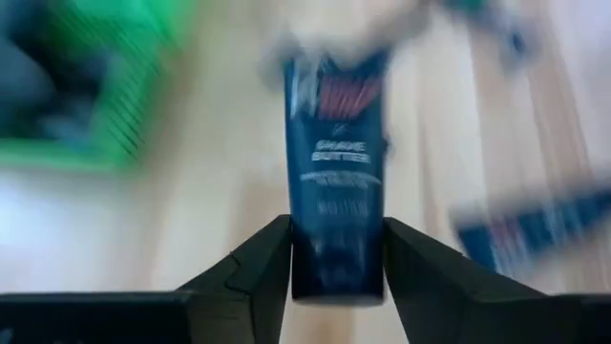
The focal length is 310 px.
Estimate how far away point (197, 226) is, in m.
0.212
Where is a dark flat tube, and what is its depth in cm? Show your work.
Position in the image: (336, 182)
Edge pixels: (330, 304), (336, 63)
Size in the image = √((336 - 330)² + (304 - 63)²) = 241 px
Real size ≈ 7.3 cm
Depth = focal length · real size / size in the image = 310 · 7.3 / 241 = 9.4 cm
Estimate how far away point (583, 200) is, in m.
0.207
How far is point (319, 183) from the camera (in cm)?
9.3
